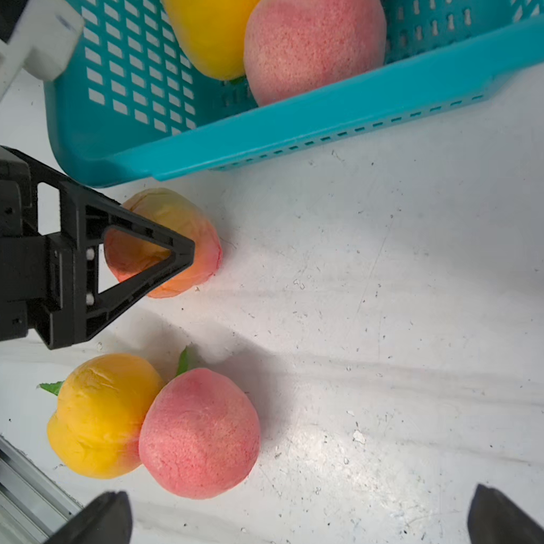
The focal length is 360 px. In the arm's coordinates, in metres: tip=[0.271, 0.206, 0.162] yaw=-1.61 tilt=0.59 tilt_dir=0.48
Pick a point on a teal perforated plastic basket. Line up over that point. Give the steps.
Teal perforated plastic basket: pixel (141, 118)
Where the gripper would land: (372, 401)
Offset right in the image ≈ -0.132 m
Offset up in the image ≈ 0.164 m
Image right, in the arm's axes = (cos(yaw), sin(yaw)) = (cos(-1.61), sin(-1.61)) = (-0.039, -0.999)
Image up, in the arm's axes = (-sin(yaw), cos(yaw)) = (0.999, -0.039)
Move = offset right · image right + offset up · image up = -0.132 · (-0.039, -0.999) + 0.164 · (0.999, -0.039) = (0.169, 0.125) m
New position = tip + move = (0.271, 0.206) + (0.169, 0.125) = (0.440, 0.331) m
Length of the move = √(0.169² + 0.125²) = 0.210 m
Lined up before the move (within 0.02 m)? 0.210 ≥ 0.02, so no
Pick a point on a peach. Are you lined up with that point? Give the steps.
Peach: pixel (130, 254)
Where the gripper would land: (372, 401)
Offset right in the image ≈ -0.129 m
Offset up in the image ≈ 0.084 m
Image right, in the arm's axes = (cos(yaw), sin(yaw)) = (cos(-1.61), sin(-1.61)) = (-0.039, -0.999)
Image up, in the arm's axes = (-sin(yaw), cos(yaw)) = (0.999, -0.039)
Move = offset right · image right + offset up · image up = -0.129 · (-0.039, -0.999) + 0.084 · (0.999, -0.039) = (0.089, 0.126) m
New position = tip + move = (0.271, 0.206) + (0.089, 0.126) = (0.360, 0.332) m
Length of the move = √(0.089² + 0.126²) = 0.154 m
Lined up (within 0.02 m)? 0.154 ≥ 0.02, so no
